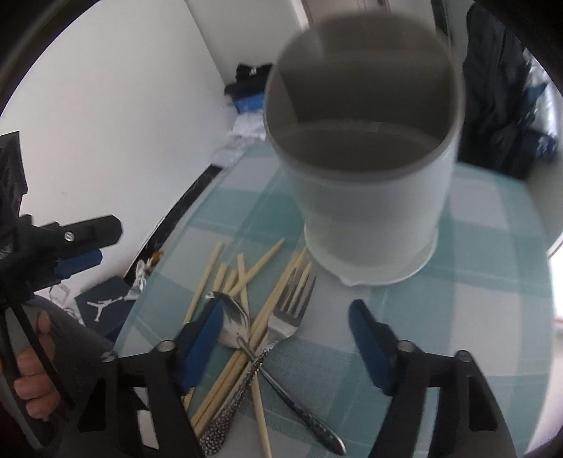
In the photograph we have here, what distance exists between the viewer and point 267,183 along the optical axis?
29.4cm

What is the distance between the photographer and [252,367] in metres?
0.16

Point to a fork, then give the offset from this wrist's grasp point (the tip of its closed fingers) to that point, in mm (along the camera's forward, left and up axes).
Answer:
(288, 310), offset (54, 0, -20)

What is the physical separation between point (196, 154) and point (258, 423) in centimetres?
117.6

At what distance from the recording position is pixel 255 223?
257 millimetres

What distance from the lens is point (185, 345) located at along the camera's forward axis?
0.07 m

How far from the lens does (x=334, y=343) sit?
158mm

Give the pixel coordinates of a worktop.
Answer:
(492, 282)

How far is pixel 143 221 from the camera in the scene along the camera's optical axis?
860 millimetres

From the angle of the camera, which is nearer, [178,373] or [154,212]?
[178,373]

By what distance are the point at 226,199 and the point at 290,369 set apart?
236 mm

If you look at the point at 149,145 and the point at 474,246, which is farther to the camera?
the point at 149,145

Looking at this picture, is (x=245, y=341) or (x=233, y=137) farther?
(x=233, y=137)

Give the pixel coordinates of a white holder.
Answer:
[369,218]

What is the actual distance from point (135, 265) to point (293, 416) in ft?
3.41

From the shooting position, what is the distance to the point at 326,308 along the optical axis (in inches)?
6.99

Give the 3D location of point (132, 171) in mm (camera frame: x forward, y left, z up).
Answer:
(743, 683, 327)

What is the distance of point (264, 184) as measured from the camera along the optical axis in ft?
0.97

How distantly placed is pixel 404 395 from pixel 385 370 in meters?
0.02

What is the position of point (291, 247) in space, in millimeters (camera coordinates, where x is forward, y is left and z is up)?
(224, -4, -2)

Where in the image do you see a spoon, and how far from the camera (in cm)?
[234,317], 18.4 cm
